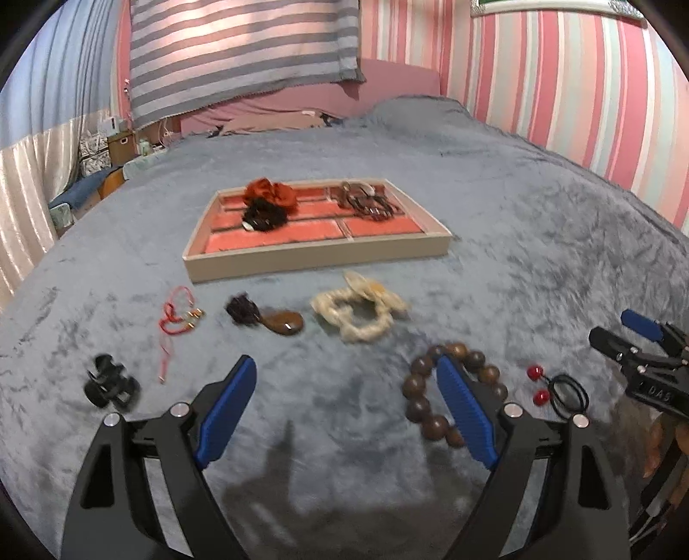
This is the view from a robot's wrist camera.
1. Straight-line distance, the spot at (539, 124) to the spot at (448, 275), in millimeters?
1342 millimeters
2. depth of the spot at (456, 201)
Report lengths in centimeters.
52 centimeters
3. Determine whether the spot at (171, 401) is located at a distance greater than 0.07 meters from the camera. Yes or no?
yes
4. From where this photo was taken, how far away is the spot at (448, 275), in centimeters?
32 centimeters
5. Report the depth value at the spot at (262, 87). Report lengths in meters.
1.41 meters
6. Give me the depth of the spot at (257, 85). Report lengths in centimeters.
138 centimeters
